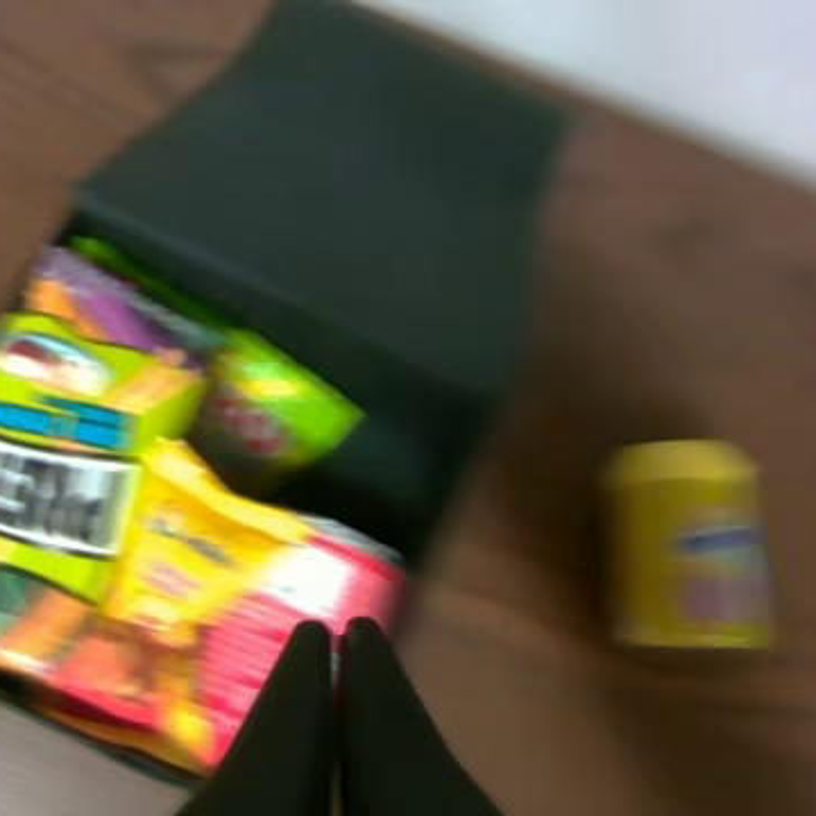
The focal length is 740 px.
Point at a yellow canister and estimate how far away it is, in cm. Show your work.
Location: (687, 558)
Edges: (686, 440), (693, 646)
Size in the image = √((693 - 686)² + (646 - 440)²) = 206 px
Actual size ≈ 9.3 cm
Distance from the camera = focal length · actual size / size in the image = 740 · 9.3 / 206 = 33.4 cm
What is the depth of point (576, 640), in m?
0.362
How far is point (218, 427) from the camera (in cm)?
33.3
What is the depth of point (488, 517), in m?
0.375
